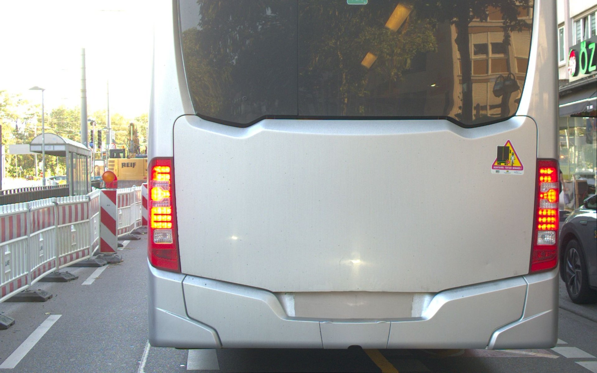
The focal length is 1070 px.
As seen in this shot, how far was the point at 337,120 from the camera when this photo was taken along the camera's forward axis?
6310 mm

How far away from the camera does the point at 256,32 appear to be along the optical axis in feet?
20.5

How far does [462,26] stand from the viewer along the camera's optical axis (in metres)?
6.17

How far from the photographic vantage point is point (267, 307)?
20.6ft

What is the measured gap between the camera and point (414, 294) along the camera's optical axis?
20.5 ft

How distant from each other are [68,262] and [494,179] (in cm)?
930

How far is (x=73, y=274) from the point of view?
14370 millimetres

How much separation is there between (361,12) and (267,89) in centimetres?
71

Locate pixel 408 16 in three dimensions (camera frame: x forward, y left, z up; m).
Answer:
(6.28, -0.66, 0.97)

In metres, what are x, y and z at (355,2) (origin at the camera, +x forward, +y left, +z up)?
(6.27, -0.35, 1.05)

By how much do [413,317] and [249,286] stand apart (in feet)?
3.25

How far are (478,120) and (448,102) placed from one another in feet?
0.68

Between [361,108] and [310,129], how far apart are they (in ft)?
1.07

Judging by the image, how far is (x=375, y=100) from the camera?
245 inches

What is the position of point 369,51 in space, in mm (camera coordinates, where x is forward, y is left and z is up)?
(6266, -431, 767)

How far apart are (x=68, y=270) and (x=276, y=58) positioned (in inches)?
354

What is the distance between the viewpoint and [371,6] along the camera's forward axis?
6277mm

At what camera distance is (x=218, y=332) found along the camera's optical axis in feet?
20.7
